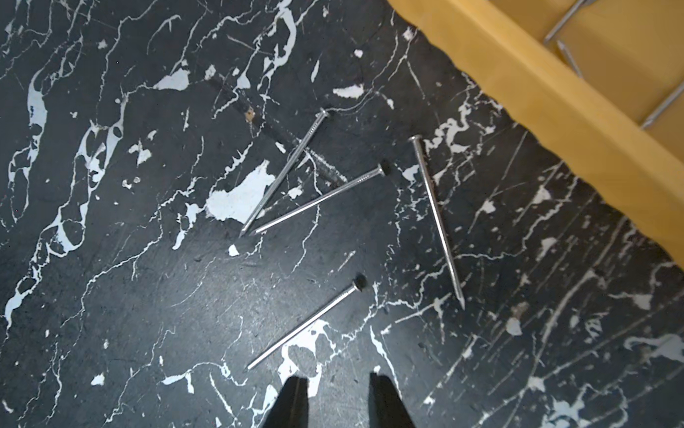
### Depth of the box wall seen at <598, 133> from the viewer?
approximately 84 mm

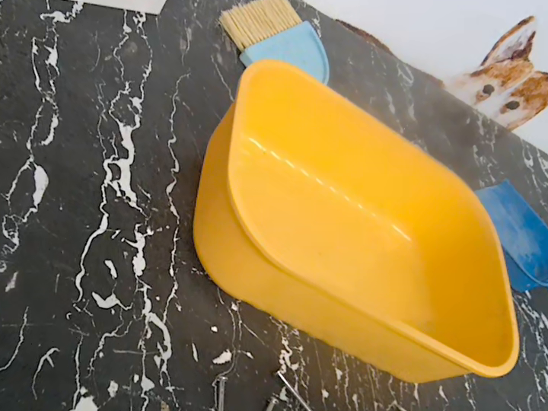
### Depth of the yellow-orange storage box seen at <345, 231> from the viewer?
approximately 440 mm

